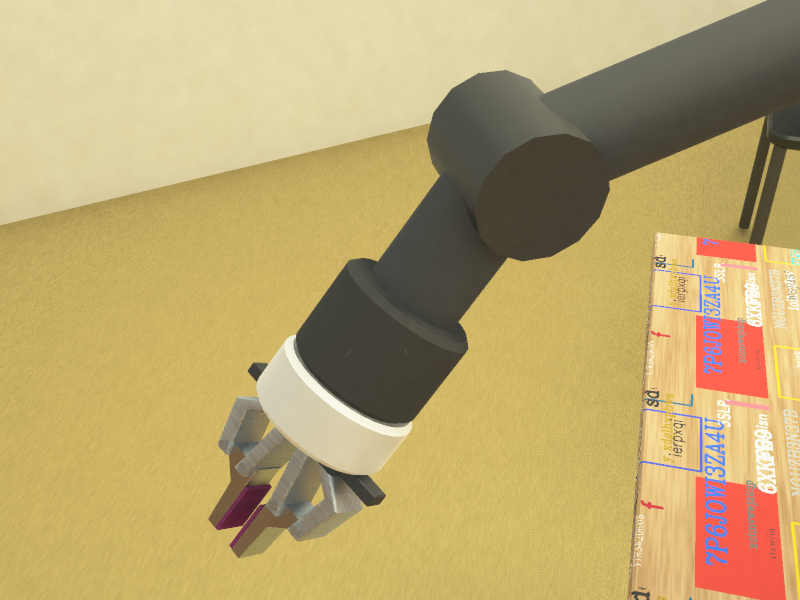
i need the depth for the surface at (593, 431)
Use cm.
About 190.7 cm.
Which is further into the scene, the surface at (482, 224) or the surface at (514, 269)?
The surface at (514, 269).
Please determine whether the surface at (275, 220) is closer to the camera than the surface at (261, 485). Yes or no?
No.
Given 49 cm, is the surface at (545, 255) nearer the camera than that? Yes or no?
Yes.
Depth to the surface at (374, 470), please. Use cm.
About 39.8 cm.
